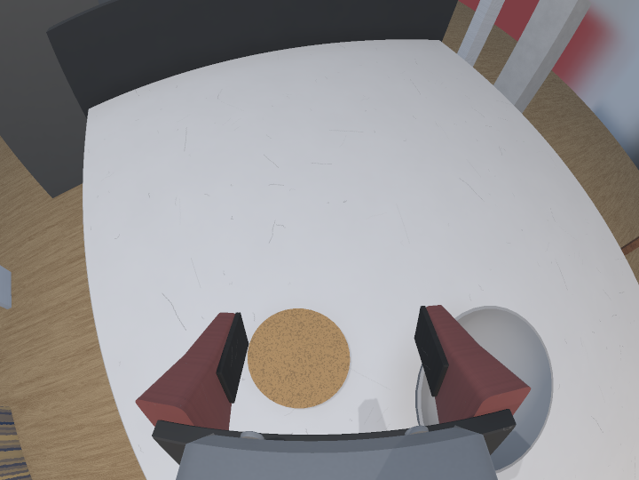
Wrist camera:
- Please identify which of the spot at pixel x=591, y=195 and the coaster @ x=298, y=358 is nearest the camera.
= coaster @ x=298, y=358
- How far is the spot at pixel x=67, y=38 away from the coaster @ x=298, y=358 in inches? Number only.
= 20.3
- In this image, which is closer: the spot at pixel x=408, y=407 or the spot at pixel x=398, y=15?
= spot at pixel x=408, y=407
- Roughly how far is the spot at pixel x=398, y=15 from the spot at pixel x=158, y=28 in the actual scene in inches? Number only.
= 17.9
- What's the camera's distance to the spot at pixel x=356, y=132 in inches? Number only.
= 15.2
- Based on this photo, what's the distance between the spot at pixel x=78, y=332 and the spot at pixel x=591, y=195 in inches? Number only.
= 133.3
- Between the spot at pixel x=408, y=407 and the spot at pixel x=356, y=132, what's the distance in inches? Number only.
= 13.1
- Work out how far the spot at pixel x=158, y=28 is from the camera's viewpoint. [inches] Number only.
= 13.0
